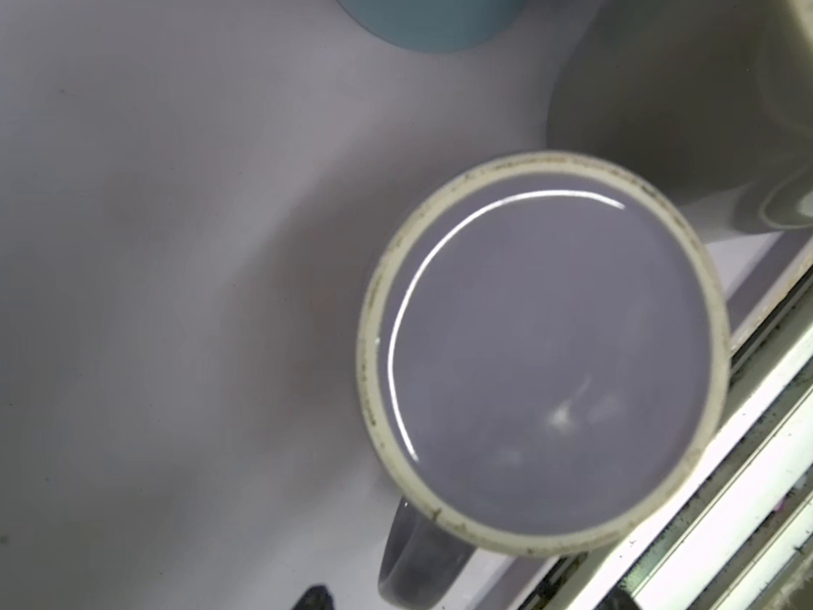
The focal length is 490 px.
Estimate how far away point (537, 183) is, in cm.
9.2
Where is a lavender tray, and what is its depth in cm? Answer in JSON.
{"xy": [65, 294], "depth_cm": 16.7}
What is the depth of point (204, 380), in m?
0.17
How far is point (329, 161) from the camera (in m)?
0.17
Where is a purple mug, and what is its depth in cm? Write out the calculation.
Location: (547, 353)
Endpoints: (543, 152), (543, 557)
Apparent size = 557 - 152 = 405 px
Actual size ≈ 7.3 cm
Distance = focal length * actual size / apparent size = 490 * 7.3 / 405 = 8.8 cm
